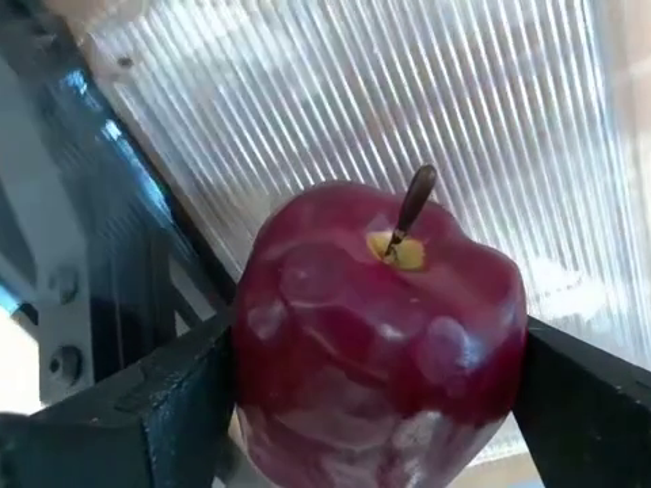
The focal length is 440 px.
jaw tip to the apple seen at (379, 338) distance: 3.6 cm.
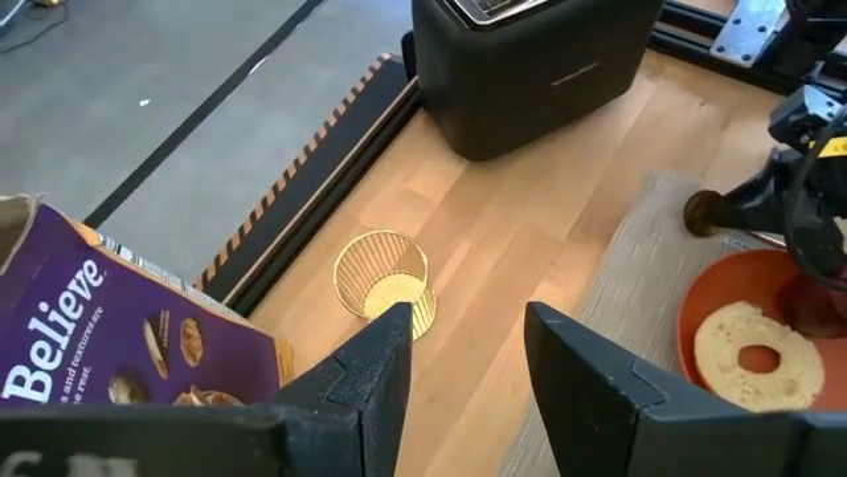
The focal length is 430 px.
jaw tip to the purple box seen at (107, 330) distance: 20.1 cm.
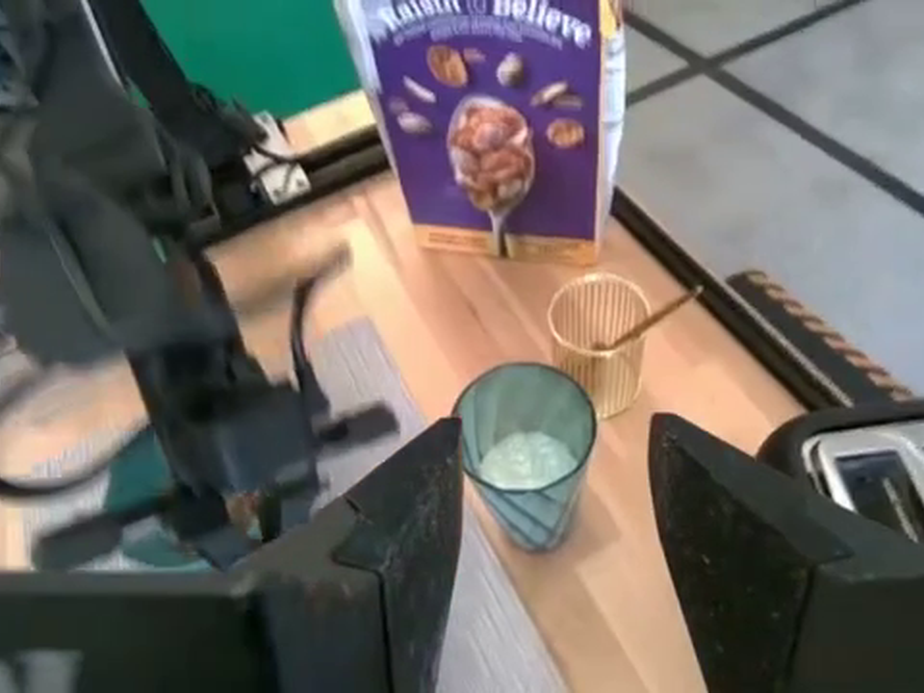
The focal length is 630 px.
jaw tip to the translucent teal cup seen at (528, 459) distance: 35.2 cm.
